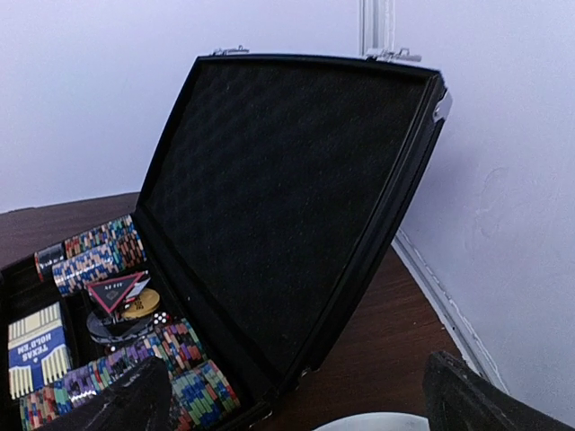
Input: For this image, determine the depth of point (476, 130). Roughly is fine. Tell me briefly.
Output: Somewhere near 26 centimetres.
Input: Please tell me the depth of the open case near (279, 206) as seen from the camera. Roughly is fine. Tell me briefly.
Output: 20 centimetres from the camera.
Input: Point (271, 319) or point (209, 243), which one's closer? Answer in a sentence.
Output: That would be point (271, 319).
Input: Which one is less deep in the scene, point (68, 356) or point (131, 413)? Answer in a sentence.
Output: I'd say point (131, 413).
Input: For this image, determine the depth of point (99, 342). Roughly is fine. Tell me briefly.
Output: Approximately 20 centimetres.
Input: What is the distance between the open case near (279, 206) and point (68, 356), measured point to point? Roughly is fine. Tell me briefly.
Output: About 21 centimetres apart.
